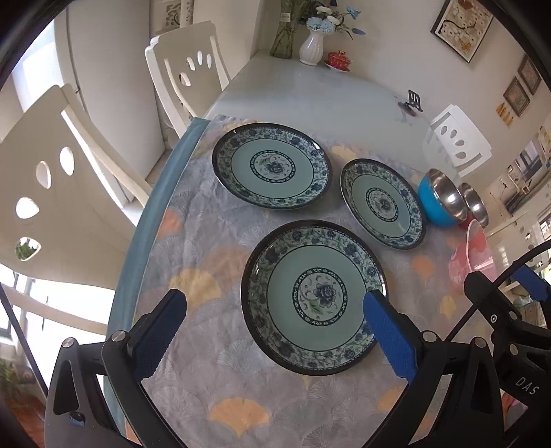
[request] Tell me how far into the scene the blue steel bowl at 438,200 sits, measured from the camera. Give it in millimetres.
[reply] 271
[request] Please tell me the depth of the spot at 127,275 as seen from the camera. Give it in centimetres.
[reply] 19.0
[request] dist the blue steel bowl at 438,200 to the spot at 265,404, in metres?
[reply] 0.377
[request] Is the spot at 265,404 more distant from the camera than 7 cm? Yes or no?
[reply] Yes
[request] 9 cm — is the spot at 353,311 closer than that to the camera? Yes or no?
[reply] No
